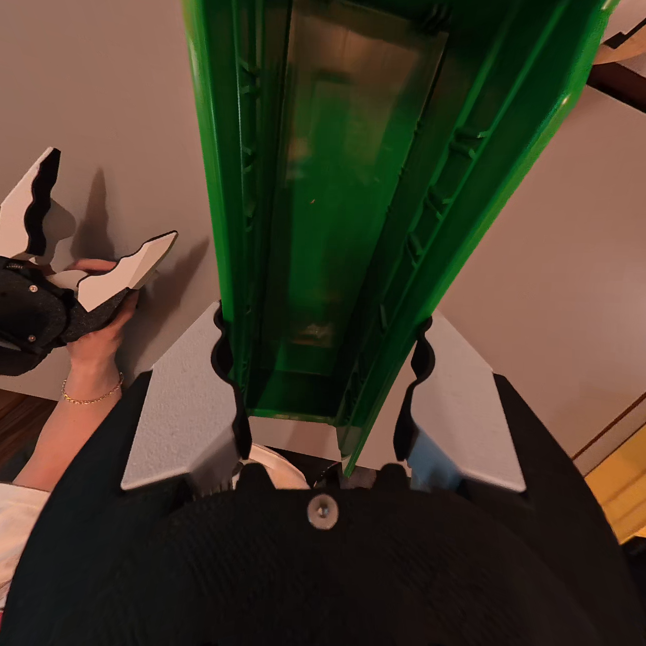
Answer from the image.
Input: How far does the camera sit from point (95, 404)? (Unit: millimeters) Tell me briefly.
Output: Close to 356 mm.
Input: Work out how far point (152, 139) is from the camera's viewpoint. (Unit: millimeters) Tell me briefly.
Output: Depth: 273 mm.
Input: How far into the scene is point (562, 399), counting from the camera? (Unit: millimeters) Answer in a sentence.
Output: I'd estimate 431 mm.
